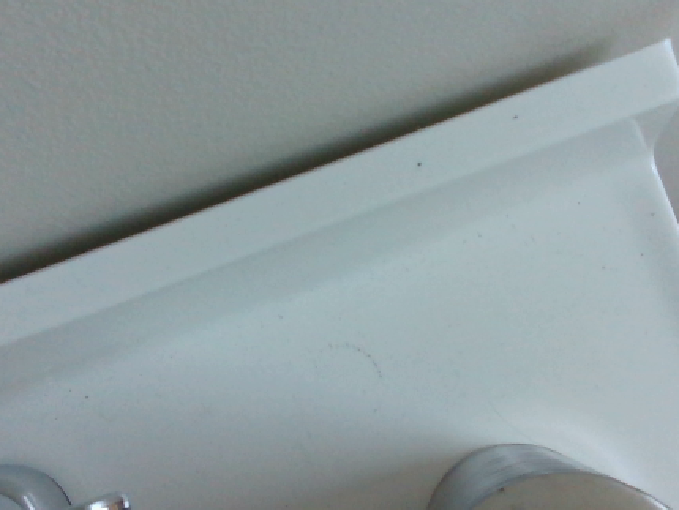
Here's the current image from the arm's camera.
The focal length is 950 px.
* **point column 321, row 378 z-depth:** 34 cm
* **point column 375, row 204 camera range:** 29 cm
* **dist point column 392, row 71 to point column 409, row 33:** 2 cm
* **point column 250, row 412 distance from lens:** 34 cm
